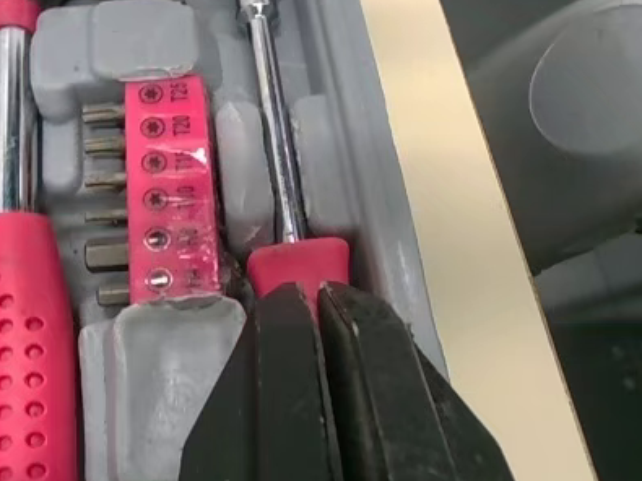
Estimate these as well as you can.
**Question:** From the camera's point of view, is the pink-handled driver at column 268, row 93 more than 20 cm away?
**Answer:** nope

